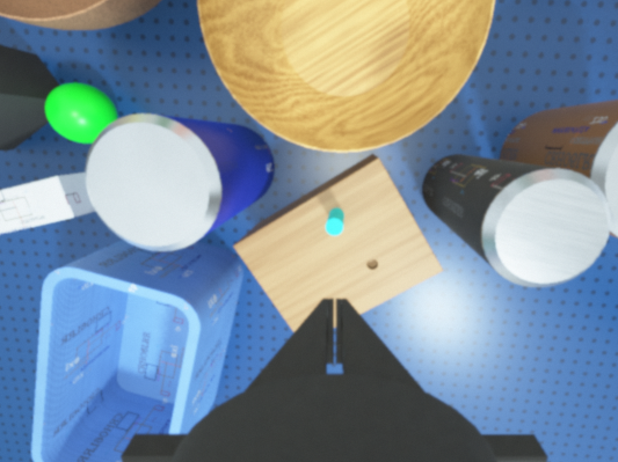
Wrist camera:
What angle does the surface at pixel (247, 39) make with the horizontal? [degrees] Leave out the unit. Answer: 46
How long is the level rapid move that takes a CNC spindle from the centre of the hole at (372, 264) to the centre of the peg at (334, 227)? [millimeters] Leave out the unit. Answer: 41
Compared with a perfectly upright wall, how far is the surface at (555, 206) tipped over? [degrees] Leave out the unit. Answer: 90
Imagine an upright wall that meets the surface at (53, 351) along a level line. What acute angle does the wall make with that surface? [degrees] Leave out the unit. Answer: 2
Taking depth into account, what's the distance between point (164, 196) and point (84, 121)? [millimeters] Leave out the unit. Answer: 137
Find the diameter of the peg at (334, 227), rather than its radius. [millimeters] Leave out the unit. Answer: 10
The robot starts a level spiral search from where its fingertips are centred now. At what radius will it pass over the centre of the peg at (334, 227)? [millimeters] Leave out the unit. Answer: 21
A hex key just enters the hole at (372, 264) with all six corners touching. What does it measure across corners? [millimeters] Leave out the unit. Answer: 8
